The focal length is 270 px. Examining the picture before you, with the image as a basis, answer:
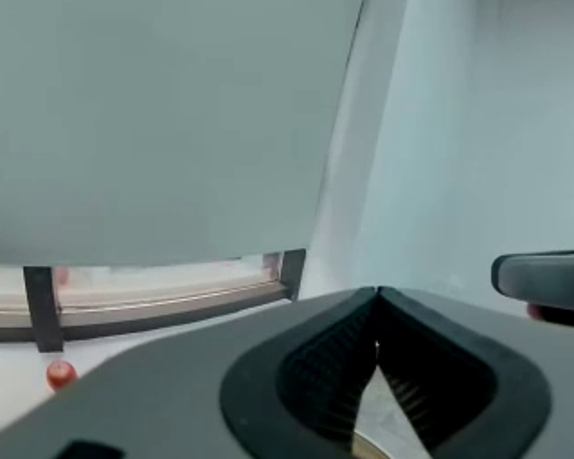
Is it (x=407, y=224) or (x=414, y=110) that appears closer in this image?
(x=414, y=110)

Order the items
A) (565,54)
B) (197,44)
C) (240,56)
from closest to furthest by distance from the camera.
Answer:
(197,44)
(240,56)
(565,54)

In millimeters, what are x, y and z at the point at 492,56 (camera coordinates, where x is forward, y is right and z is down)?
(1211, 1328, -1131)

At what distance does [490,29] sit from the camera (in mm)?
1164

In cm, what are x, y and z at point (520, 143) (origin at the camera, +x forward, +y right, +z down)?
(120.5, 142.3, -47.7)

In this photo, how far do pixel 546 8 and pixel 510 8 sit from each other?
269 mm

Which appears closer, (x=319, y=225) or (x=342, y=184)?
(x=342, y=184)

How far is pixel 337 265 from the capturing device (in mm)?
1087

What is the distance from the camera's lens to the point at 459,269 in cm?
160.8

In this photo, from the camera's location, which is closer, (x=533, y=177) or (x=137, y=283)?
(x=137, y=283)

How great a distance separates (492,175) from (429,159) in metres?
0.61

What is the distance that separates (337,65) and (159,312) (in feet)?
3.60

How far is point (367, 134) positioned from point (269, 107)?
376 mm

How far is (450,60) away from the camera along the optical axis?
108.2cm

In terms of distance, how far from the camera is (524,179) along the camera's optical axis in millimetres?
1228

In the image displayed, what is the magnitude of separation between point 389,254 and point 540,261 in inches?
44.94

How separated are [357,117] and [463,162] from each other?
3.419 ft

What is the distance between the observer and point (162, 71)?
24.08 inches

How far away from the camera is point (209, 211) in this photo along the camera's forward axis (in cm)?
83.4

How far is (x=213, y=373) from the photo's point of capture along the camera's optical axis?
0.07m

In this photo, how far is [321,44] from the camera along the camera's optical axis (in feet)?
2.74

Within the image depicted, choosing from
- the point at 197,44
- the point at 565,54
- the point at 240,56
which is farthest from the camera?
the point at 565,54

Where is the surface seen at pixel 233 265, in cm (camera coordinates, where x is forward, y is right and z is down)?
(142.0, -26.4, 17.7)
